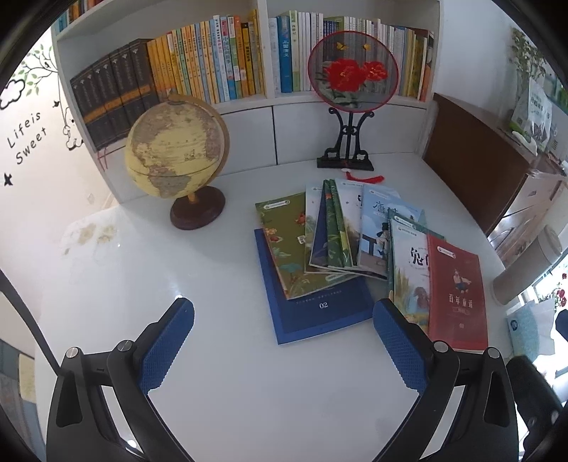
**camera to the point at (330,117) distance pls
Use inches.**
19.3 in

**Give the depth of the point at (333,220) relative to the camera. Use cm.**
39.5 cm

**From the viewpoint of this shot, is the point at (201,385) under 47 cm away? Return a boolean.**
true

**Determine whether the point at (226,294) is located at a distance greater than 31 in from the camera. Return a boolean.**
false

